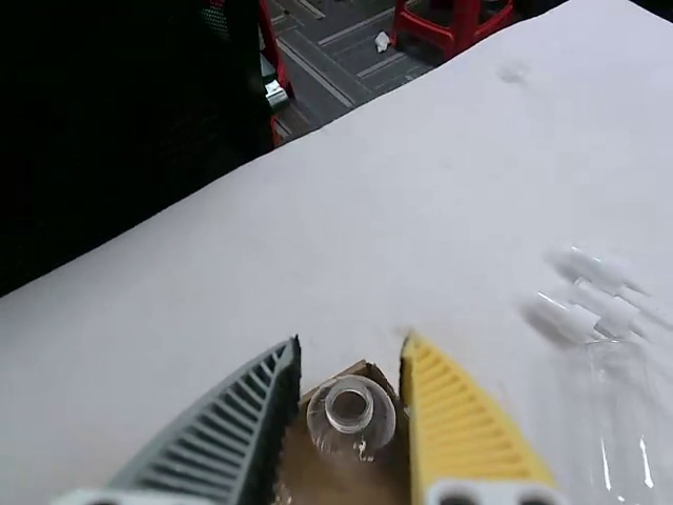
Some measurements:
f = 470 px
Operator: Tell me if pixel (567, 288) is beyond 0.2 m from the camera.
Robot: yes
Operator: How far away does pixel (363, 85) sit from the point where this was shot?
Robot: about 1.532 m
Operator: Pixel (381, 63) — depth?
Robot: about 1.582 m
